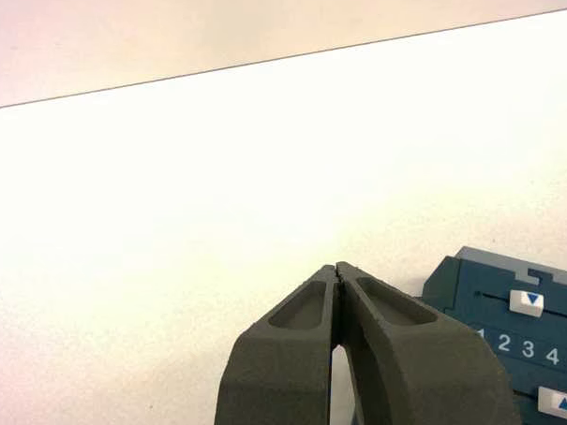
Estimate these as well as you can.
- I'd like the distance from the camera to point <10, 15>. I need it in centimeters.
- Looks like 40.5 centimeters.
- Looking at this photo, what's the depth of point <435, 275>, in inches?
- About 12.0 inches from the camera.
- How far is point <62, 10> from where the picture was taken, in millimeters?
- About 408 millimeters.
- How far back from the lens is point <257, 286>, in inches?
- Depth: 15.0 inches.
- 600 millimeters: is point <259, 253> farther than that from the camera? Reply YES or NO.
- NO
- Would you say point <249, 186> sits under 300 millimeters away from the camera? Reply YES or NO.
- NO
